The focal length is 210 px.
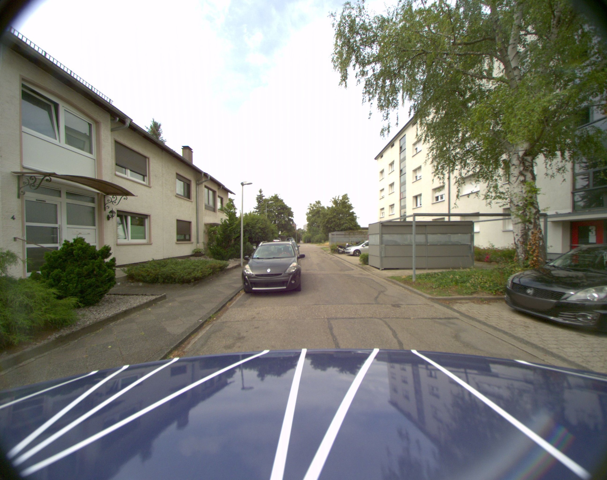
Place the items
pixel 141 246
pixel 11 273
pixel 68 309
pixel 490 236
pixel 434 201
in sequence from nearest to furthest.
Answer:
pixel 11 273 → pixel 68 309 → pixel 141 246 → pixel 490 236 → pixel 434 201

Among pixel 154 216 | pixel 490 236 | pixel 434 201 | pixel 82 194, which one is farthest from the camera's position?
pixel 434 201

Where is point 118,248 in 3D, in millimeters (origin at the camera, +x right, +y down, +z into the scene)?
(-7449, 236, 8547)

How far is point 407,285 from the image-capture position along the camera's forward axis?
7.15 meters

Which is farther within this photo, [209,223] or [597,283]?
[209,223]

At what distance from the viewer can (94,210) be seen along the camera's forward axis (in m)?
7.00

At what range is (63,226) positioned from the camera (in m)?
6.07

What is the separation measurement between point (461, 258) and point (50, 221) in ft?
49.1

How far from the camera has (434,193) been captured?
19.3 meters

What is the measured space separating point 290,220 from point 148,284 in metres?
41.6

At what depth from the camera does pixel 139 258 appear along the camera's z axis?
9657mm

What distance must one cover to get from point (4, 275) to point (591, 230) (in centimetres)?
1731

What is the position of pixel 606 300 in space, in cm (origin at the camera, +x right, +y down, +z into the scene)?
(472, 90, 333)

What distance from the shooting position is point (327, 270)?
1153 cm

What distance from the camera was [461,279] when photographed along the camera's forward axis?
22.2ft

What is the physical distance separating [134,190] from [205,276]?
5.74m

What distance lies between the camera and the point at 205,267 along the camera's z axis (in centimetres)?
803

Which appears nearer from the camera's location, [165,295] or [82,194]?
[165,295]

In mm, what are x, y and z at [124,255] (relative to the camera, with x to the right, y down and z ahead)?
(-7452, 529, 8811)

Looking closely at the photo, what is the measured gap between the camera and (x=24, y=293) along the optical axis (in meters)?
3.03

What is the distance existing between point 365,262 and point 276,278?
7638 millimetres

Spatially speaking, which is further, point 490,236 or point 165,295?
point 490,236

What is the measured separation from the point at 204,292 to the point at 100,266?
109 inches
